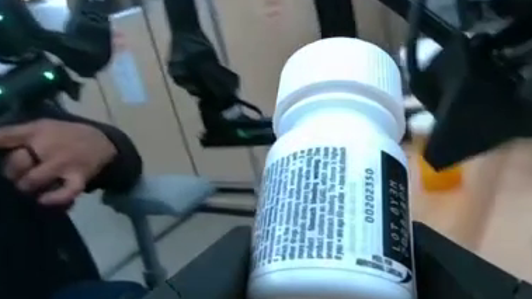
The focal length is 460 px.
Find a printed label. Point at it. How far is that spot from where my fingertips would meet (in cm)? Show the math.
Where the fingertips would meet: at (323, 241), depth ≈ 10.9 cm
Printed label: at (329, 212), depth ≈ 8.8 cm
Forward = object depth - fingertip depth = 8.8 - 10.9 = -2.1 cm
Right of the fingertips ≈ -0.1 cm
Down from the fingertips ≈ -0.9 cm
Distance = √(forward² + right² + down²) = √((-2.1)² + (-0.1)² + (-0.9)²) = 2.3 cm
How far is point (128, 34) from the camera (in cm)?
252.5
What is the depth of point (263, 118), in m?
0.713
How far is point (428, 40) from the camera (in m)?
0.489
